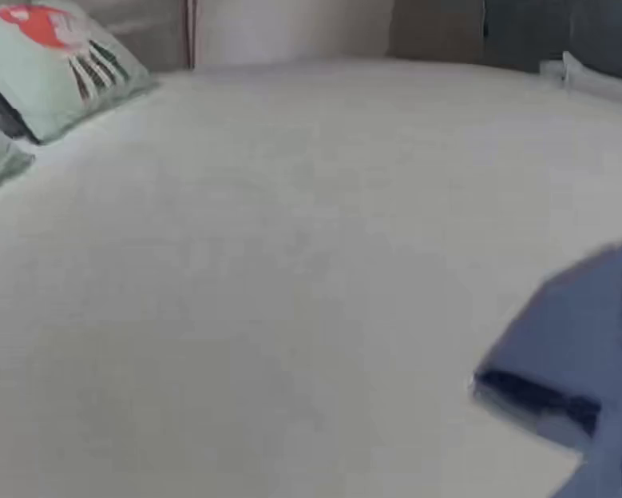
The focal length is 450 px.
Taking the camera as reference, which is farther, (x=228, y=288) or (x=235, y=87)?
(x=235, y=87)

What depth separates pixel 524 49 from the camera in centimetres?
248.5

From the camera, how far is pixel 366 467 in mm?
155

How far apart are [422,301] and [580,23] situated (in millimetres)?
2968

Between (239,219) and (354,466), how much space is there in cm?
22.9

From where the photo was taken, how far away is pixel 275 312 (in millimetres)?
243

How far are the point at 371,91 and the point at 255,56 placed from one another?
2103mm

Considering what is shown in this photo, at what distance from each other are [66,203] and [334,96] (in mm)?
455

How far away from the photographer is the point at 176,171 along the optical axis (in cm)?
46.9

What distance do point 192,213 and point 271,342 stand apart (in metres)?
0.183

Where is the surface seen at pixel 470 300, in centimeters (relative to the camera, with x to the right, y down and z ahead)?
(8.6, 2.7, 23.6)

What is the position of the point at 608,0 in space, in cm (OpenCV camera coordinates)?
(163.1, -169.4, 220.4)

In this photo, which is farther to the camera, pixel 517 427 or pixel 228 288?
pixel 228 288

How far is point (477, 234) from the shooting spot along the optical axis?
30.2cm

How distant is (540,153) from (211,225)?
0.364 m

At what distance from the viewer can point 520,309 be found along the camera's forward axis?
0.224m

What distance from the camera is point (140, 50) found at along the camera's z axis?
2137 mm

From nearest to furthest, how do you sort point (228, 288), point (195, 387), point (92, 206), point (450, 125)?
1. point (195, 387)
2. point (228, 288)
3. point (92, 206)
4. point (450, 125)

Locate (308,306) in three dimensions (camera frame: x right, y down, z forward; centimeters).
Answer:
(-0.1, 3.0, 24.5)

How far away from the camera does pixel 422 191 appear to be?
371 mm

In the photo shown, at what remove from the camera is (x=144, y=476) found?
16.3 cm

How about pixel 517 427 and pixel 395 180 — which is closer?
pixel 517 427

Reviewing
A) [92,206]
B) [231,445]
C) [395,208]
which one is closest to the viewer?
[231,445]
